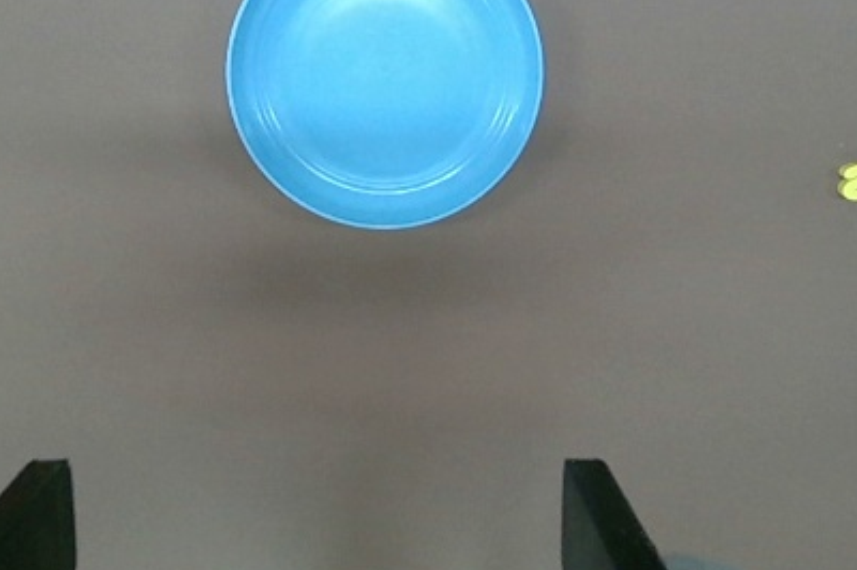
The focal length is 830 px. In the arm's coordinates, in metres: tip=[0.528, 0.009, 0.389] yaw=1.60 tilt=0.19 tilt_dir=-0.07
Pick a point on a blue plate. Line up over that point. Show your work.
Blue plate: pixel (386, 71)
Where the gripper would land: (367, 96)
Offset right in the picture ≈ 0.012 m
Offset up in the picture ≈ 0.016 m
Picture right, in the arm's axes = (cos(yaw), sin(yaw)) = (cos(1.60), sin(1.60)) = (-0.029, 1.000)
Picture up, in the arm's axes = (-sin(yaw), cos(yaw)) = (-1.000, -0.029)
Move = offset right · picture right + offset up · picture up = 0.012 · (-0.029, 1.000) + 0.016 · (-1.000, -0.029) = (-0.016, 0.012) m
Target = tip + move = (0.528, 0.009) + (-0.016, 0.012) = (0.512, 0.021) m
Distance to move = √((-0.016)² + 0.012²) = 0.02000 m
Already lined up (within 0.02 m)? 0.02000 ≥ 0.02, so no
